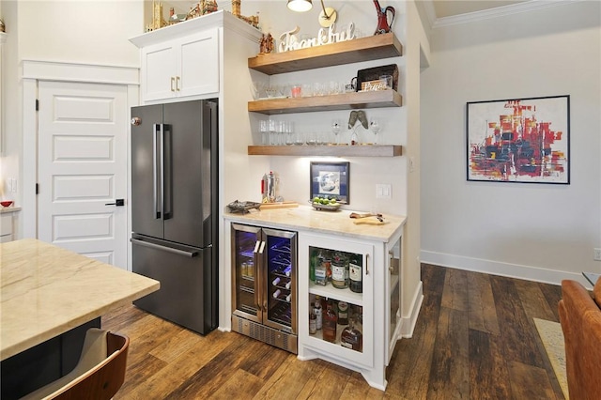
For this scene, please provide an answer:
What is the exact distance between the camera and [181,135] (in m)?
2.60

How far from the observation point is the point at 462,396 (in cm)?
194

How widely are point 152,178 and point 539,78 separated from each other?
13.5 feet

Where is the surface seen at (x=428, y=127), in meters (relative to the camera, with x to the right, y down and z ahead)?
(1.66, -0.94, 4.23)

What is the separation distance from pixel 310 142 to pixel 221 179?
825mm

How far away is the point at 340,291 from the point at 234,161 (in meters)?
1.37

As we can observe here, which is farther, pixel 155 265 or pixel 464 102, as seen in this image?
pixel 464 102

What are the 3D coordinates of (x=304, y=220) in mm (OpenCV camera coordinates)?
(32, 151, 2455)

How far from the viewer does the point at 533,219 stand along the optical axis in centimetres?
371

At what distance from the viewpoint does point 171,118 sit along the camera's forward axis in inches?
104

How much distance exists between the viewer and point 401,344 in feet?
8.25

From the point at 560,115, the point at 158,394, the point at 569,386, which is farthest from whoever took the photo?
the point at 560,115

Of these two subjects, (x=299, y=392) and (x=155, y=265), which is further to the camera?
(x=155, y=265)

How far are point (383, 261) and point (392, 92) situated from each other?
1183 millimetres

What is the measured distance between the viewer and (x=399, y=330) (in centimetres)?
256

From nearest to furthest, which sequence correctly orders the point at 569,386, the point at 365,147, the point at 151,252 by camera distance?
the point at 569,386 → the point at 365,147 → the point at 151,252

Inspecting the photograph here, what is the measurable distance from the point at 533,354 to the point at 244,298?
2.18 m

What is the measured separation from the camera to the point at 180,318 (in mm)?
2715

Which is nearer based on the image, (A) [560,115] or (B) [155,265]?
(B) [155,265]

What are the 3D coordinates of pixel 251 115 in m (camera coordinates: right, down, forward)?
(-0.45, -0.77, 2.97)

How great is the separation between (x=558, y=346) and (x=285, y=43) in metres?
3.25

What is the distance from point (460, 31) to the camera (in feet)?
12.9

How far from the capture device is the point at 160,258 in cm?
283
